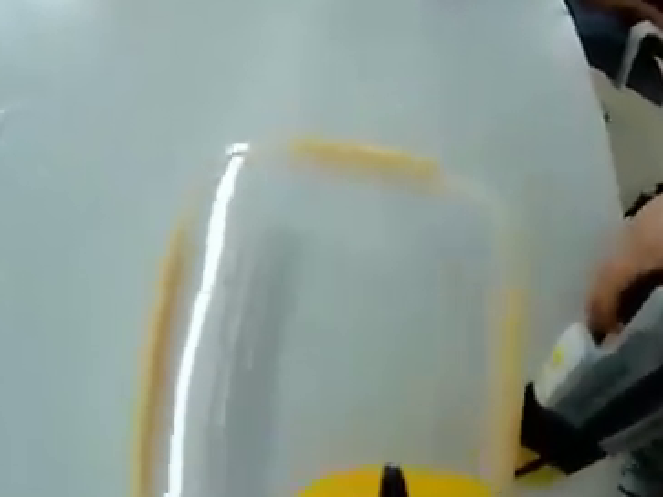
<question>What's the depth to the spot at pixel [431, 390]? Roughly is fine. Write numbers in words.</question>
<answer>One hundred ninety-five millimetres</answer>
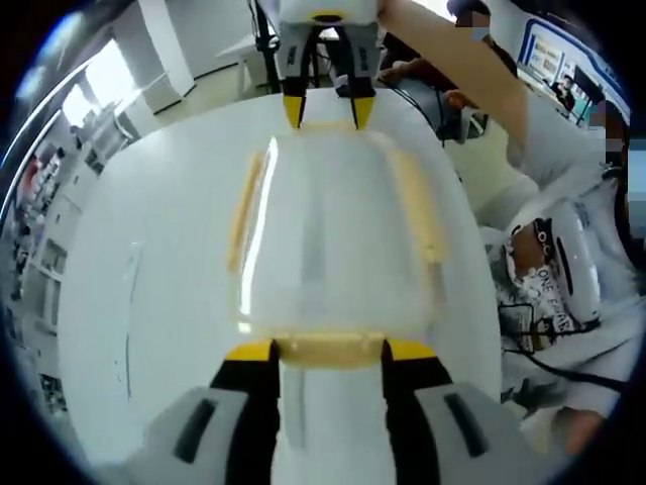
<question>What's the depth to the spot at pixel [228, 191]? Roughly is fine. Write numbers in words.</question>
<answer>Three hundred fourteen millimetres</answer>
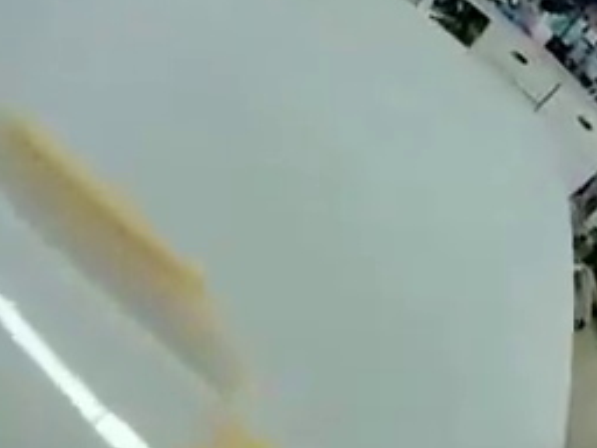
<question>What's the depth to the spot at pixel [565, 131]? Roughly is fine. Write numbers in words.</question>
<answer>One thousand eight hundred ninety-three millimetres</answer>
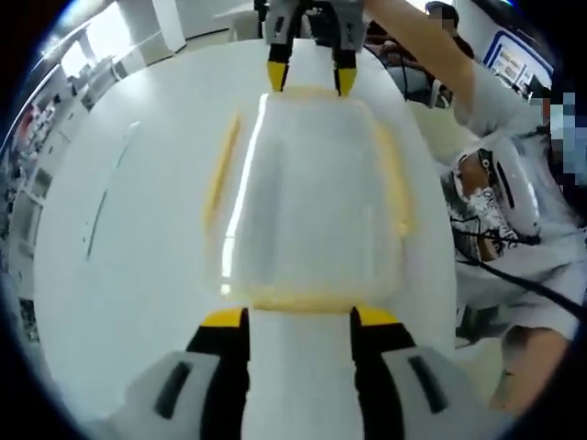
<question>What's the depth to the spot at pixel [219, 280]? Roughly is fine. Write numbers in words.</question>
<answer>One hundred seventy-nine millimetres</answer>
